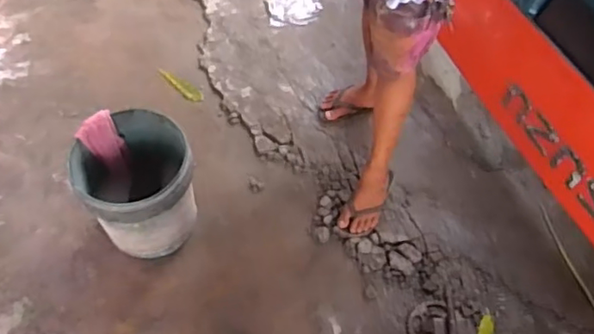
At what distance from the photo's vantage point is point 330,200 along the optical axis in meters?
1.853

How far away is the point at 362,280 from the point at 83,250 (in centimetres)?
81.9

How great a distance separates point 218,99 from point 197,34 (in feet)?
1.201

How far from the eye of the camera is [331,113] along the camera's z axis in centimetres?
201.8

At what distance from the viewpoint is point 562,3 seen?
5.658 feet

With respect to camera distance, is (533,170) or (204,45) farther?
(204,45)

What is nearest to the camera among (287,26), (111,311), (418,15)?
(418,15)

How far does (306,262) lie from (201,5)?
1.236 metres

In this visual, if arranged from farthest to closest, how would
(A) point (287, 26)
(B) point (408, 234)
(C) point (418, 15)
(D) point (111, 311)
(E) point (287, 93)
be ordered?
(A) point (287, 26)
(E) point (287, 93)
(B) point (408, 234)
(D) point (111, 311)
(C) point (418, 15)

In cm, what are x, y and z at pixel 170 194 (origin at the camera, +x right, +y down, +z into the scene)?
(-32.7, 7.2, 152.8)

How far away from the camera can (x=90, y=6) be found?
243.5 cm

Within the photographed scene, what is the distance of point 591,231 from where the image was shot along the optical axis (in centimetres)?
170.2

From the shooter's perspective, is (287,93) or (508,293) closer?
(508,293)

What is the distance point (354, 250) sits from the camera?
1763 mm

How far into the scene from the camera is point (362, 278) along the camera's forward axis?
1717 mm

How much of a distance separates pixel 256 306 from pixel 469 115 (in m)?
1.032

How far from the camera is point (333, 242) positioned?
5.810 ft

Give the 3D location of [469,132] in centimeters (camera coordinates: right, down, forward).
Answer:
(59.7, -11.8, 205.3)

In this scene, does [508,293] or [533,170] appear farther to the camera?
[533,170]

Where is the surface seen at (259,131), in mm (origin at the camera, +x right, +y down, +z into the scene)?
(-127, -121, 2012)

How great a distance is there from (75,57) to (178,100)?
0.546 meters

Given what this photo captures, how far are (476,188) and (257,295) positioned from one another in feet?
2.630

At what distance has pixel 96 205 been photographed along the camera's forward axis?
4.838 feet
